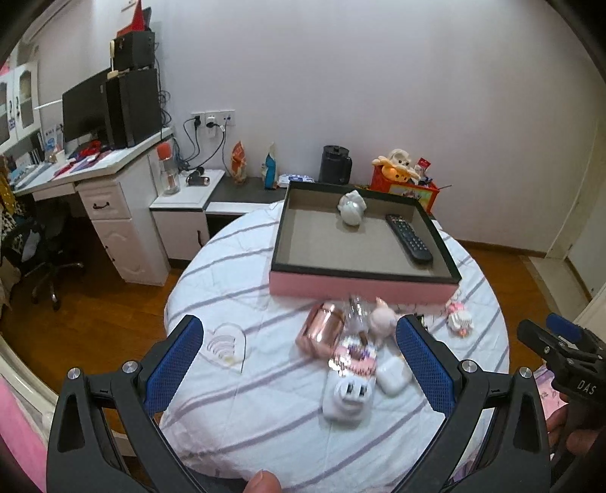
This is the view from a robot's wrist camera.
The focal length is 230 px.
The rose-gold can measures 4.3 cm across.
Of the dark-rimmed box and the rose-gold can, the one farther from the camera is the dark-rimmed box.
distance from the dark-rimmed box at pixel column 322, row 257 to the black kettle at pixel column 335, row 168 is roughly 83.4 cm
